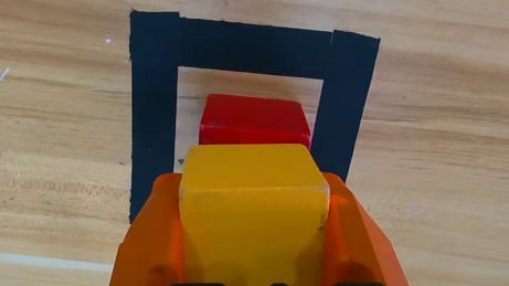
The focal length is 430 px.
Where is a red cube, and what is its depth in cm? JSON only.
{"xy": [254, 122], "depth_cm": 15.9}
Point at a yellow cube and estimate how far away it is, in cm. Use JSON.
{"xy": [254, 205], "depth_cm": 11.5}
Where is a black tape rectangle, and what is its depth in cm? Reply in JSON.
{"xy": [152, 78], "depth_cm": 18.7}
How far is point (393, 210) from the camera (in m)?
0.211
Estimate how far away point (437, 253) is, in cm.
22.1
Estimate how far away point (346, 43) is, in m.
0.178
